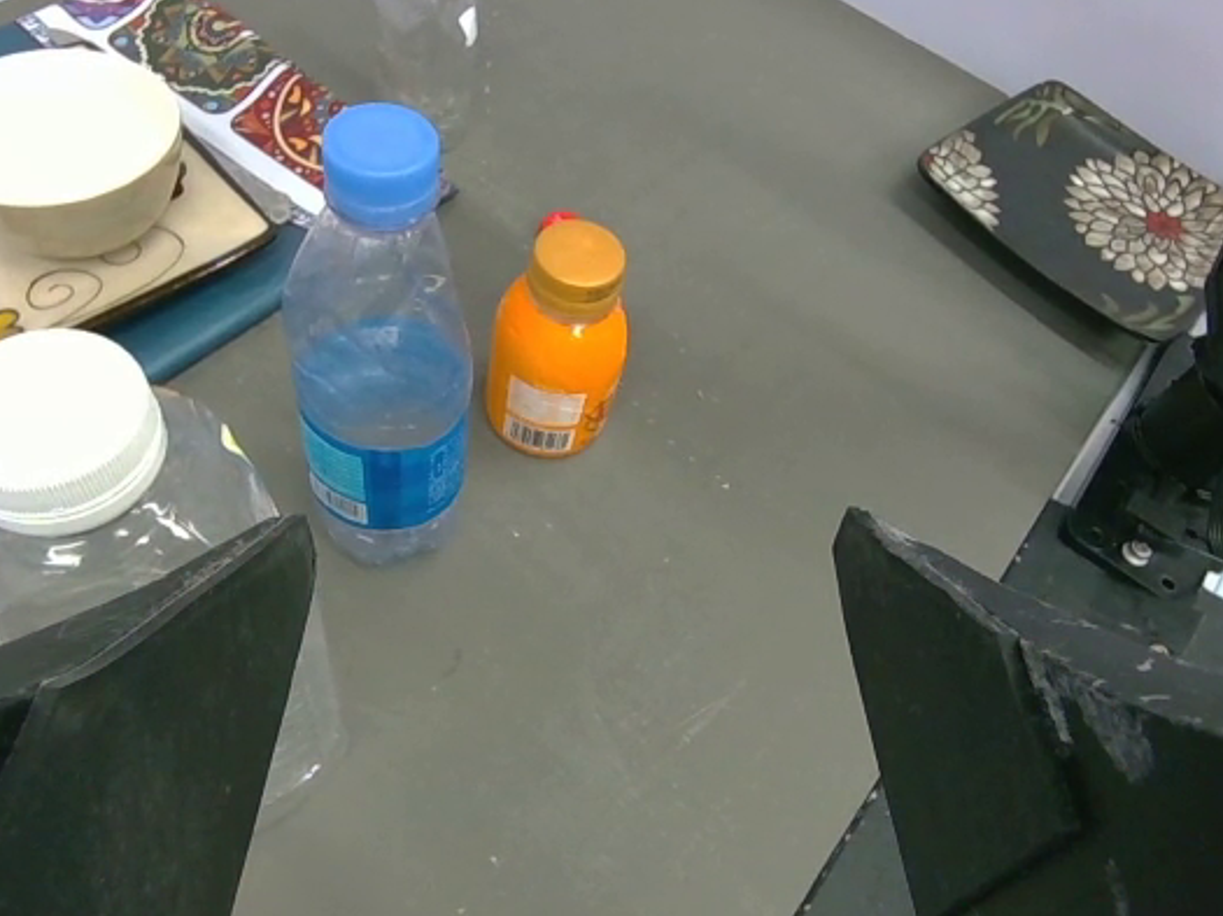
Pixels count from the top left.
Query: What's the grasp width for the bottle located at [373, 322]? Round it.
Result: About 2 in.
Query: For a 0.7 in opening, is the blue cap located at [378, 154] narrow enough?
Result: no
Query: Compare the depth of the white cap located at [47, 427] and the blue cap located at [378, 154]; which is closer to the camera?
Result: The white cap is closest.
